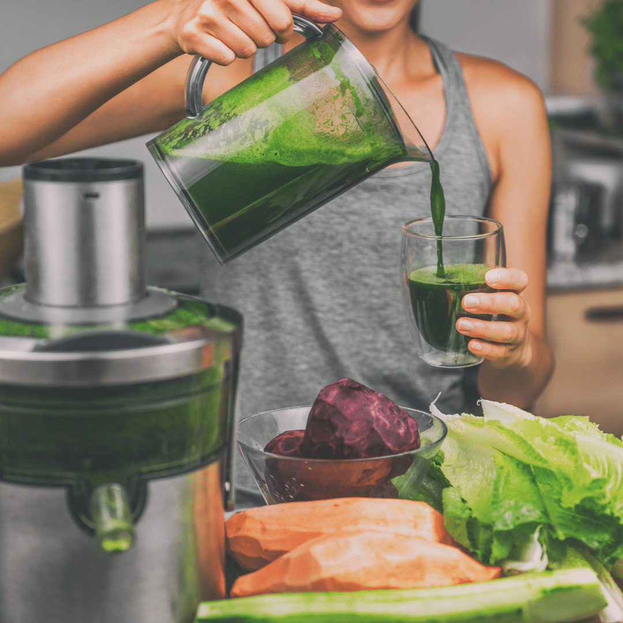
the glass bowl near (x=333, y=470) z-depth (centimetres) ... 84.1
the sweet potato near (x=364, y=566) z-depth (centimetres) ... 77.4
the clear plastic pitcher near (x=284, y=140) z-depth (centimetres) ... 88.9
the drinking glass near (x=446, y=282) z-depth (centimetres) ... 97.8
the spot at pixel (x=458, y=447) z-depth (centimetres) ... 89.8
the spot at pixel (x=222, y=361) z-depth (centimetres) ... 74.7
